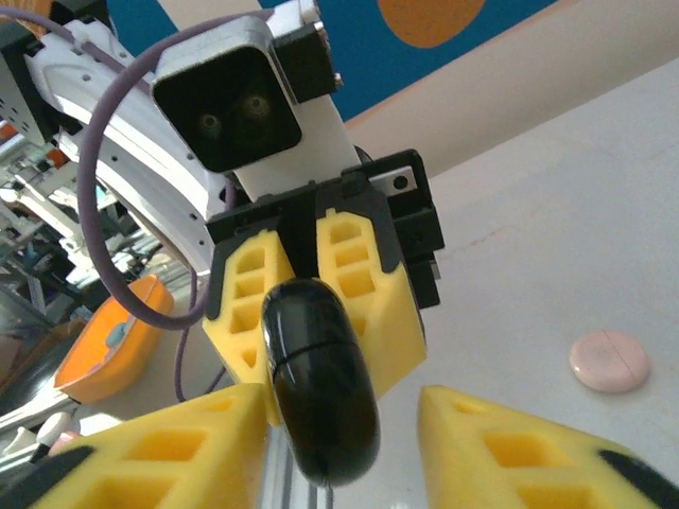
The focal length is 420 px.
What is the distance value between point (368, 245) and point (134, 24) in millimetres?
648

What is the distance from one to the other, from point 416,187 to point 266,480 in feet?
1.161

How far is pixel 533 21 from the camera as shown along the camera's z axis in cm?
60.1

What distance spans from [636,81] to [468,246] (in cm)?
35.0

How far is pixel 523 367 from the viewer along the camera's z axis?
35.2 cm

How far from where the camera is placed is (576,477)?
2.26 inches

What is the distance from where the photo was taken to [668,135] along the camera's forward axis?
46.1 centimetres

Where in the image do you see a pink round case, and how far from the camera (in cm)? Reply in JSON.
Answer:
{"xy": [609, 361], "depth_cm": 30.0}

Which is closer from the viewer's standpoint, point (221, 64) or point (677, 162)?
point (221, 64)

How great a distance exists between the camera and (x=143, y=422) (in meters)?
0.072

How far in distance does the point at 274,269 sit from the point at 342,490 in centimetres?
29.8

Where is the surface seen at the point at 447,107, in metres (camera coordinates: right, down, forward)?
(0.178, -0.238, 0.672)

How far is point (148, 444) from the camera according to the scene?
69 millimetres

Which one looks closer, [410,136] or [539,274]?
[539,274]

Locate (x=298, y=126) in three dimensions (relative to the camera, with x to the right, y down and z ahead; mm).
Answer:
(-14, -45, 147)

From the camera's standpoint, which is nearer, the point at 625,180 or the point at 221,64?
the point at 221,64

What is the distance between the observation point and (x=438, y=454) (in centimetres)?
7.7

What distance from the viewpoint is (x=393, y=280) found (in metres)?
0.118
